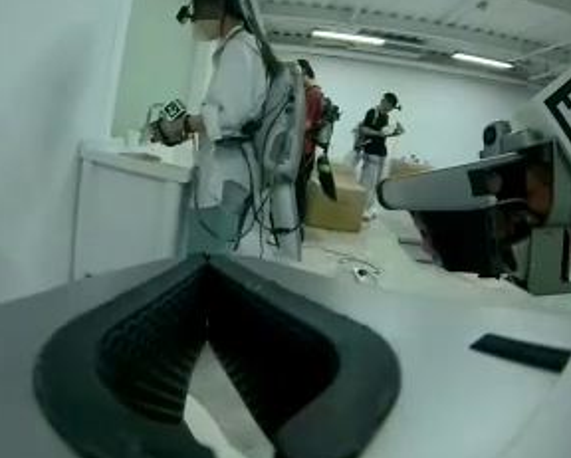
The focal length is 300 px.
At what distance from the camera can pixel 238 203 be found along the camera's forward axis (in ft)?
3.742

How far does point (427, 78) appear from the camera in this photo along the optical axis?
454.3cm

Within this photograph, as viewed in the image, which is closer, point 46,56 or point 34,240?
point 46,56

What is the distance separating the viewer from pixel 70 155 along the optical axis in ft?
3.319

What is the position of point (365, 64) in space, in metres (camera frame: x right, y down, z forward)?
(1.425, -2.512, 4.394)

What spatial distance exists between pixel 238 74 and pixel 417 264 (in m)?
2.486

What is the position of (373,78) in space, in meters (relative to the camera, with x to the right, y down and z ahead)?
(1.541, -2.298, 4.489)

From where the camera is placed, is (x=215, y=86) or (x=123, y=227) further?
(x=123, y=227)

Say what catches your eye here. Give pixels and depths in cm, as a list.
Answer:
- standing person (230,119): 96.2 cm

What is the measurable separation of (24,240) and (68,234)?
0.895ft

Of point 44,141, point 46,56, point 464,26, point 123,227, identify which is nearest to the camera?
point 46,56

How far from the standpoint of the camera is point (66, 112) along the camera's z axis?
2.931ft

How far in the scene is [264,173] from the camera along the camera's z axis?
3.746 feet

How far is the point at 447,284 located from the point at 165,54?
2888 mm

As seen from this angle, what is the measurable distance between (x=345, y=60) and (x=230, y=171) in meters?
4.247

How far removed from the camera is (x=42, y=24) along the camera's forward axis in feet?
1.977

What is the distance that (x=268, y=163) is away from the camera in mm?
1090

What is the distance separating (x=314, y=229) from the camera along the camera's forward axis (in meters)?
3.301
